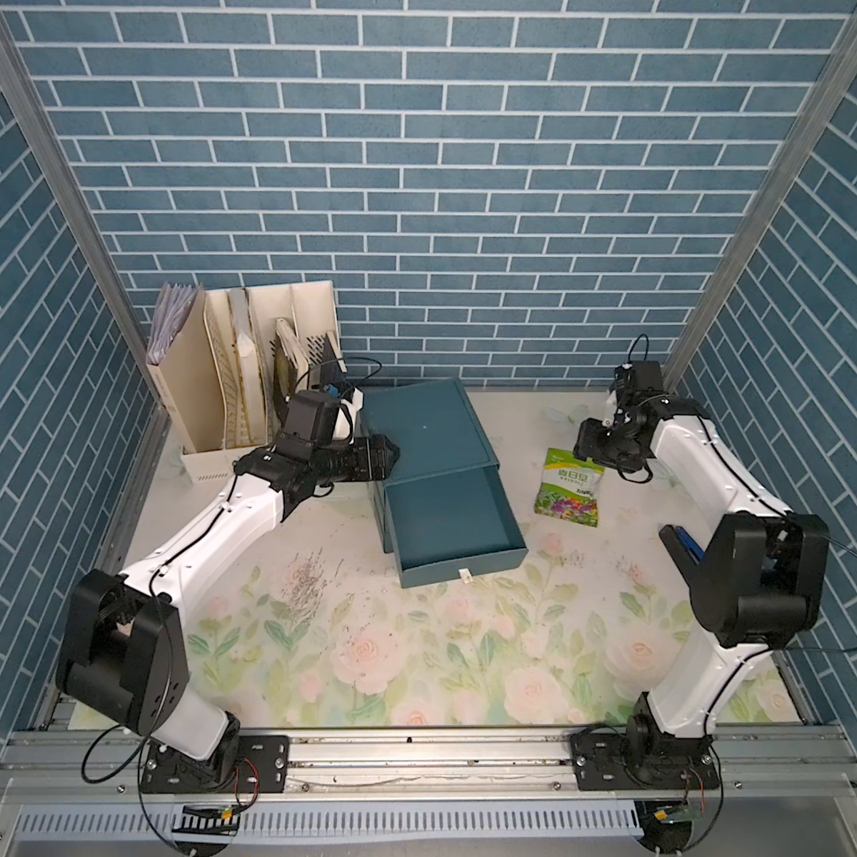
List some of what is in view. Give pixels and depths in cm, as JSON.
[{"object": "aluminium base rail", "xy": [346, 793], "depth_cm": 73.6}, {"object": "purple folder stack", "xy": [176, 302], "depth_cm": 95.6}, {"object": "dark striped notebook", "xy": [319, 348], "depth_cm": 117.5}, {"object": "white file organizer", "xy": [218, 373], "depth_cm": 104.1}]
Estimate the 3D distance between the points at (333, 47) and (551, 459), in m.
0.817
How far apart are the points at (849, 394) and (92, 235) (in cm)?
126.1
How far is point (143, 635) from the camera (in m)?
0.425
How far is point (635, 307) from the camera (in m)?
1.103
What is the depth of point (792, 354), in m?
0.877
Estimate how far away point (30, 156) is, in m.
0.826
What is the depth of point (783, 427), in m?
0.897
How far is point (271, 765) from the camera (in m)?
0.749
